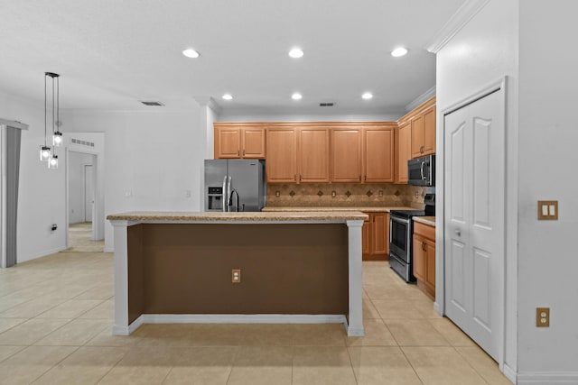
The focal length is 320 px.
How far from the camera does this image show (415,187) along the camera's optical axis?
5.45 meters

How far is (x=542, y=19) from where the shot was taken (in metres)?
1.96

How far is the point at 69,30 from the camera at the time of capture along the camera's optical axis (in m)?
2.93

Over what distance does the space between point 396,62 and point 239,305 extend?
314 centimetres

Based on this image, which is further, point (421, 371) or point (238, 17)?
point (238, 17)

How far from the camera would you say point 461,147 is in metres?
2.72

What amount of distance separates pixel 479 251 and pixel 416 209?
285 centimetres

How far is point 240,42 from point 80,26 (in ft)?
4.63

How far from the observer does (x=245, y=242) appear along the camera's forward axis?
291 cm

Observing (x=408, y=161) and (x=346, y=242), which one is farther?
(x=408, y=161)

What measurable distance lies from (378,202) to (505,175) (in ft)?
12.6

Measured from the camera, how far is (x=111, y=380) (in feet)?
6.79

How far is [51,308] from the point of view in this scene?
3275 millimetres

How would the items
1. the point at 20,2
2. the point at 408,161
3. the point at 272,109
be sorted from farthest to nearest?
1. the point at 272,109
2. the point at 408,161
3. the point at 20,2

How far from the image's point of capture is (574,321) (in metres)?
1.98

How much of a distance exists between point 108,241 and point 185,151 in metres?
2.25

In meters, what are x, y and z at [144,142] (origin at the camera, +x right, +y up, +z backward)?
(-2.65, 0.93, -5.94)

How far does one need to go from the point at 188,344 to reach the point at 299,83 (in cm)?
343

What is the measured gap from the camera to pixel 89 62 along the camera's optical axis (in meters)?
3.70

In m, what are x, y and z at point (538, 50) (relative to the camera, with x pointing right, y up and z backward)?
(1.52, 0.86, -1.96)

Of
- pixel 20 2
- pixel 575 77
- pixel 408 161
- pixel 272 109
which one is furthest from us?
pixel 272 109

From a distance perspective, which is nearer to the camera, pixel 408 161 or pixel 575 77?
pixel 575 77

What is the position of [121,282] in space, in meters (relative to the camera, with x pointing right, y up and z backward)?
(-1.39, -0.75, -2.68)
